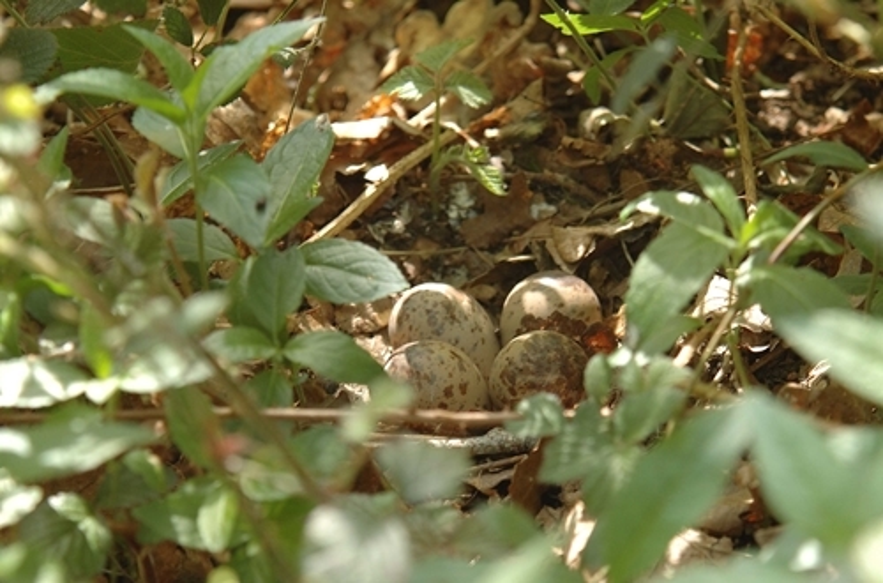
What distance separates the leafy plant at (x=438, y=85) from the camera? A rough figure will do. Answer in a sentence.
Answer:
It's about 65cm away.
What's the as-the-crow-flies distance from the mottled eggshell at (x=445, y=322) to the leafy plant at (x=438, y=85)? A rough figure will do. Answer in a sentence.
Answer:
It's about 10cm.
